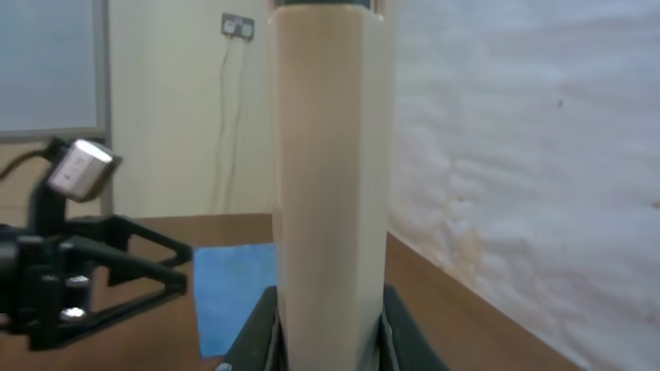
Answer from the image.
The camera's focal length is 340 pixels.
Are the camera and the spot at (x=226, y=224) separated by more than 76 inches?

no

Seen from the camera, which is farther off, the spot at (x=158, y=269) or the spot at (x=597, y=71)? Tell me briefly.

That would be the spot at (x=597, y=71).

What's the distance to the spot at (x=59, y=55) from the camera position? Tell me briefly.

The depth is 47.9 inches.

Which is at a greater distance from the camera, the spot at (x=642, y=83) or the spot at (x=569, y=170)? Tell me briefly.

That would be the spot at (x=569, y=170).

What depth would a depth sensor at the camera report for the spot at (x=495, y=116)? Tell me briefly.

Approximately 24.3 inches.

